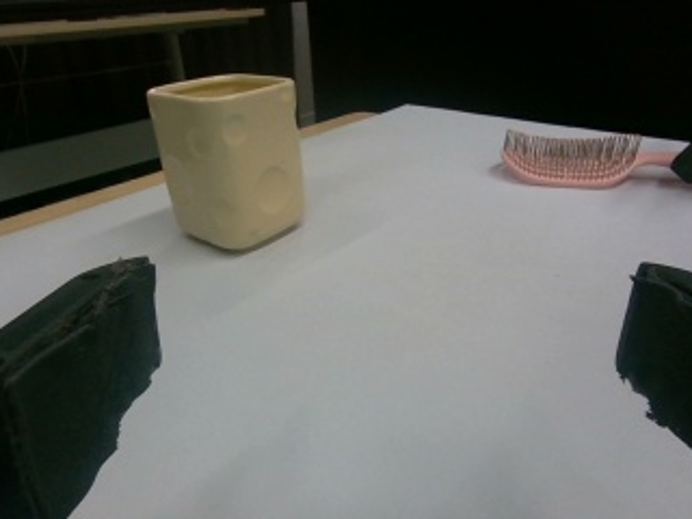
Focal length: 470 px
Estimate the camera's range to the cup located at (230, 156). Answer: approx. 30.0cm
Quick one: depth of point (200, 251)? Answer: approx. 34.6cm
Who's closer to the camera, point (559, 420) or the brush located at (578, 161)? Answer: point (559, 420)
